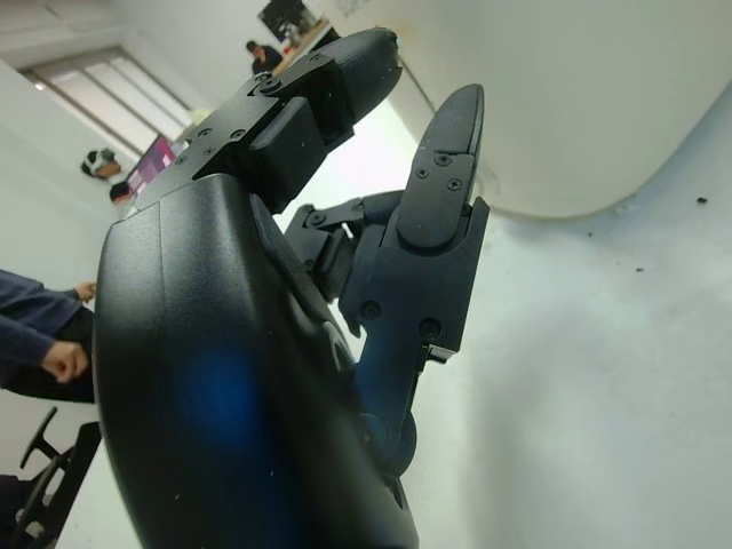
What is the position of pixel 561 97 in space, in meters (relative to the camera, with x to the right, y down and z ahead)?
(0.087, -0.071, 0.144)

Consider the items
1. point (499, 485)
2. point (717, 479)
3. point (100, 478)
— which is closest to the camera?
point (717, 479)

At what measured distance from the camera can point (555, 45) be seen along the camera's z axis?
132 mm

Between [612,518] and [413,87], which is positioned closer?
[612,518]

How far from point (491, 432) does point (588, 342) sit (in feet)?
0.191

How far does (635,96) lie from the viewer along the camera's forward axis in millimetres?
146

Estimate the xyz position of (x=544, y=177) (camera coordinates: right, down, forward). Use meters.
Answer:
(0.095, -0.044, 0.171)

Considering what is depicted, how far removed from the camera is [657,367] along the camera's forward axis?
125 mm

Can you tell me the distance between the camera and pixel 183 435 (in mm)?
52

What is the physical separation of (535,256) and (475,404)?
87 mm

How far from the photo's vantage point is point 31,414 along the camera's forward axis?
72.54 inches

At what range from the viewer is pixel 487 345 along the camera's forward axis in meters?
0.178

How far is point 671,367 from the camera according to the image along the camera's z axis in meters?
0.122

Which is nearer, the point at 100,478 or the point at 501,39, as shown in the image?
the point at 501,39

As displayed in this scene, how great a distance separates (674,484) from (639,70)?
15.8cm

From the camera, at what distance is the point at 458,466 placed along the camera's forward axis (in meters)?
0.154

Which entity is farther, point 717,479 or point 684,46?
point 684,46

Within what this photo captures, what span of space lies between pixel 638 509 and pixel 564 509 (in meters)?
0.023

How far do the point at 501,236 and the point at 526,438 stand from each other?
0.386 ft

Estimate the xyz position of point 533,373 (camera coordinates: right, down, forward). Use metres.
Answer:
(0.080, 0.049, 0.155)

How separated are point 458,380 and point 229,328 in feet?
0.495

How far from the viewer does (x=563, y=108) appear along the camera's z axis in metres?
0.146

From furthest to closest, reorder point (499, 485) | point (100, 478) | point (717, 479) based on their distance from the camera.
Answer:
1. point (100, 478)
2. point (499, 485)
3. point (717, 479)
